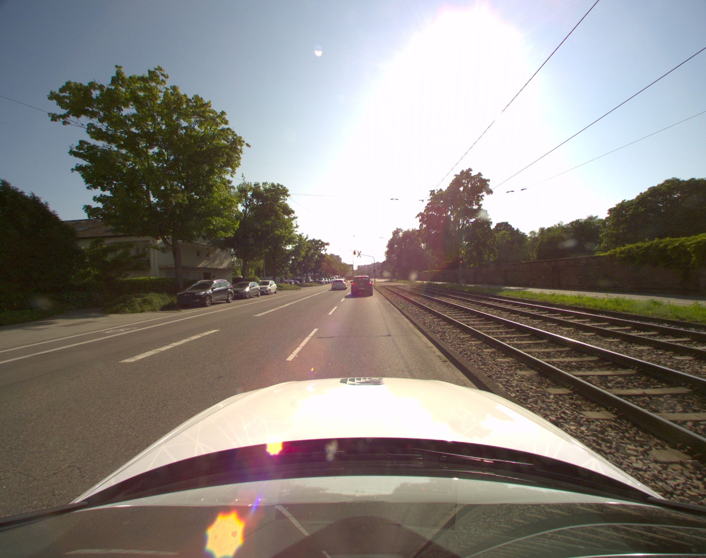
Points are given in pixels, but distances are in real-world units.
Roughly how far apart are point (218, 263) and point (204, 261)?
8.30ft

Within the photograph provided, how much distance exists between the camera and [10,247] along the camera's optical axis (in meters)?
11.9

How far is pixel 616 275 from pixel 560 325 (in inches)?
441

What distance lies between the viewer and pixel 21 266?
41.5 feet

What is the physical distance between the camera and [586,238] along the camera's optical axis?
72.1 m

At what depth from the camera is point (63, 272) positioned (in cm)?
1418

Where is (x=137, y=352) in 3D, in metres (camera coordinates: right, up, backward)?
(-4.54, -1.52, -5.43)

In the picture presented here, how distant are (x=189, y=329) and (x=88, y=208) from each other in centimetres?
1336

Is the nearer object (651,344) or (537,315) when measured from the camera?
(651,344)

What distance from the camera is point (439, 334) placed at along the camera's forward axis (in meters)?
6.57

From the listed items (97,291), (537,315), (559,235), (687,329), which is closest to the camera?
(687,329)

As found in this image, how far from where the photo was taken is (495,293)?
1703 centimetres

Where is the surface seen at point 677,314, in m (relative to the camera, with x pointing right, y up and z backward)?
(8.64, -0.98, -7.14)

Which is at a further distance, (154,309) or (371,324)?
(154,309)

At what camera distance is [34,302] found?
13.2 meters

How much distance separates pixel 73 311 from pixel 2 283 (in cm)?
297

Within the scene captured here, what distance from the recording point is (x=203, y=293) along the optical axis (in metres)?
16.8

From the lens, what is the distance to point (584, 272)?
17000 mm

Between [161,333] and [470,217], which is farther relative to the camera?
[470,217]

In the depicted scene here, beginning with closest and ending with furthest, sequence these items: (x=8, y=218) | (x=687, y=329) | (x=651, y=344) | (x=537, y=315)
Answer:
(x=651, y=344)
(x=687, y=329)
(x=537, y=315)
(x=8, y=218)

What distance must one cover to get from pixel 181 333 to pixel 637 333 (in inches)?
473

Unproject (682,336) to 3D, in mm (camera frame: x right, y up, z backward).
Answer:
(7331, -1320, -5974)

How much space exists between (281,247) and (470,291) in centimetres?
2740
